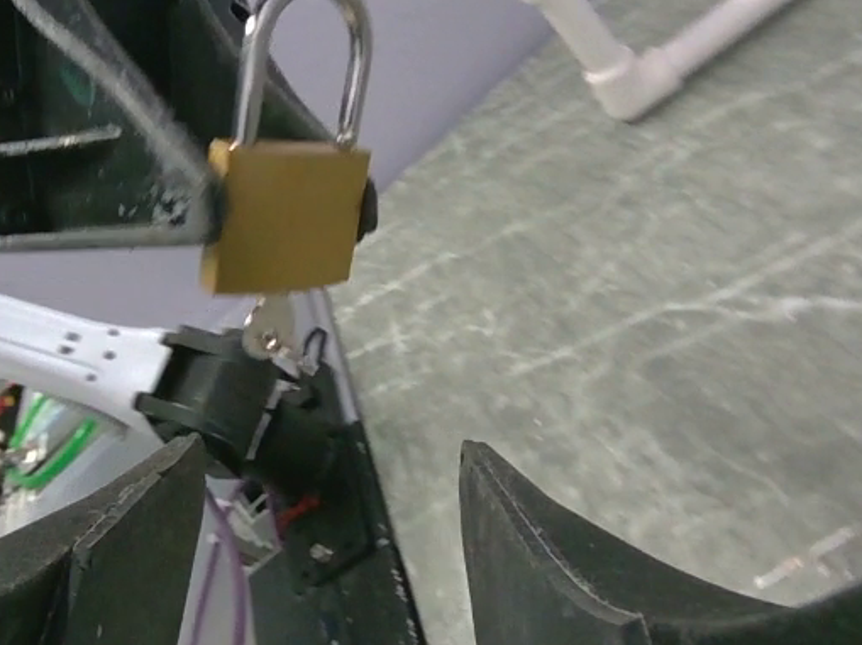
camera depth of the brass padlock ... 6 in
